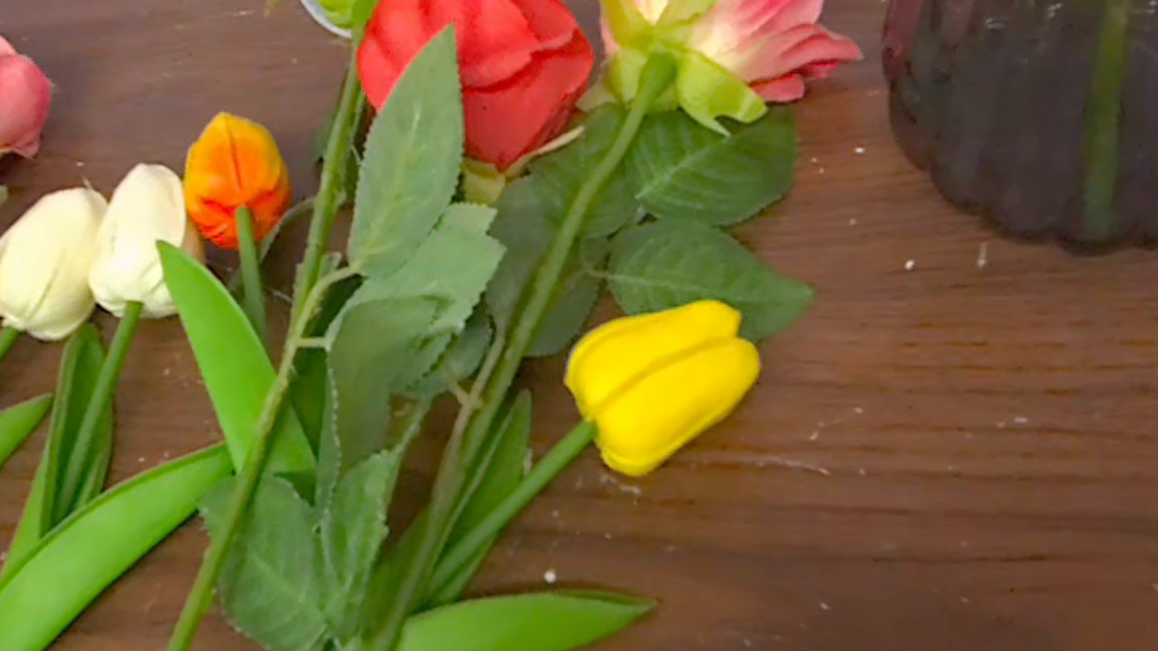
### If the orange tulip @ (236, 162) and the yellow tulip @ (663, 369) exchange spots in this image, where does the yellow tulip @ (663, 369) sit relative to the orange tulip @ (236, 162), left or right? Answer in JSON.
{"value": "left"}

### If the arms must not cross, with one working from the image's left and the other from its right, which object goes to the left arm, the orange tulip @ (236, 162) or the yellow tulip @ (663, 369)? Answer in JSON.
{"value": "the orange tulip"}

